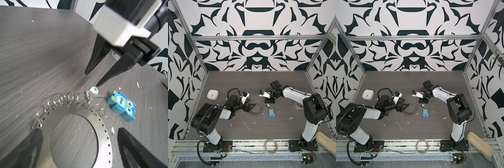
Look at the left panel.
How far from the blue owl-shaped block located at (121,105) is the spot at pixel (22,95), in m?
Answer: 0.218 metres
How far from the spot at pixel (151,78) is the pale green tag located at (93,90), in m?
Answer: 0.357 metres
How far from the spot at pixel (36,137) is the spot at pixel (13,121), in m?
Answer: 0.087 metres
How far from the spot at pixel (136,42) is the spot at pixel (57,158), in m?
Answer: 0.201 metres
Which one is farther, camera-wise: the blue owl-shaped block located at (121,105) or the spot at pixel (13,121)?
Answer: the blue owl-shaped block located at (121,105)
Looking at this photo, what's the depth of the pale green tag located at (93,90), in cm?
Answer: 25.3 centimetres
